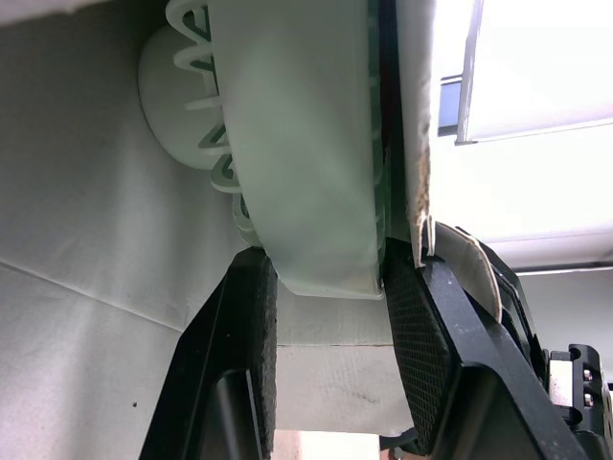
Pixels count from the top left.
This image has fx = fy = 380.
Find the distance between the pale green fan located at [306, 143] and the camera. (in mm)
About 66 mm.

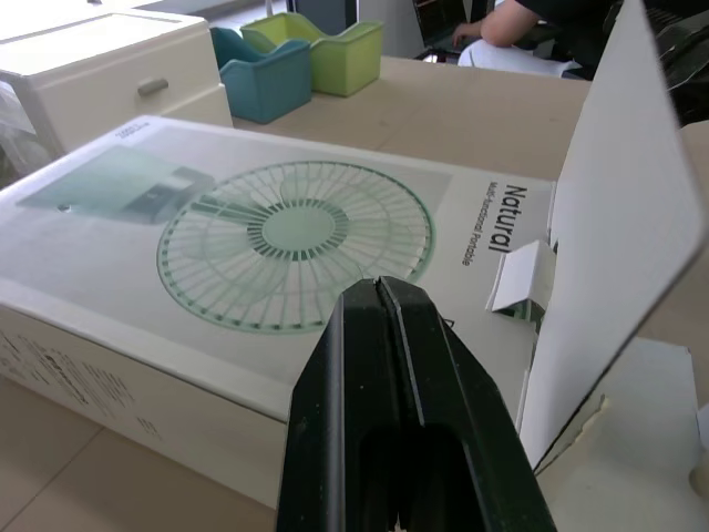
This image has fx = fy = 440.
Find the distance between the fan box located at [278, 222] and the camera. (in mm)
About 177 mm.

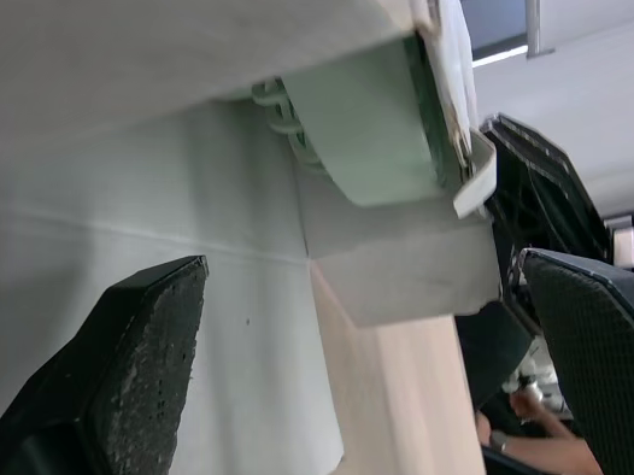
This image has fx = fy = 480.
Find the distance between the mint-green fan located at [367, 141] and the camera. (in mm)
About 115 mm.

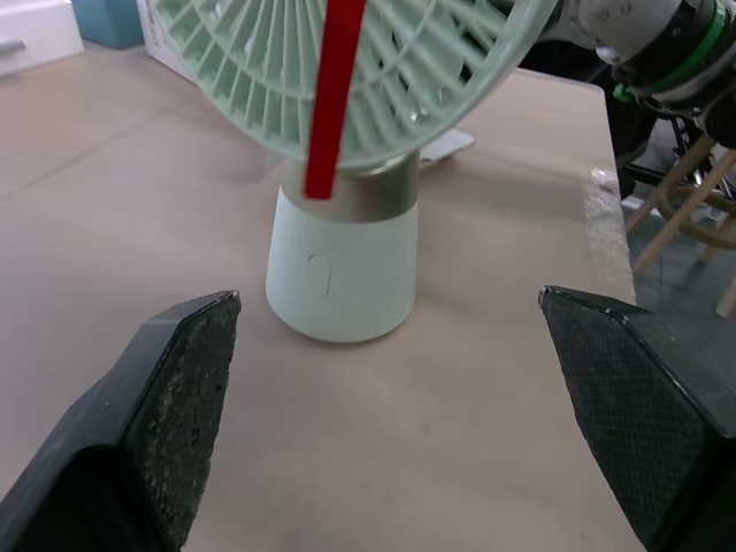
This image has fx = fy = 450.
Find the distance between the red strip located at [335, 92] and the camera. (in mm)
About 125 mm.

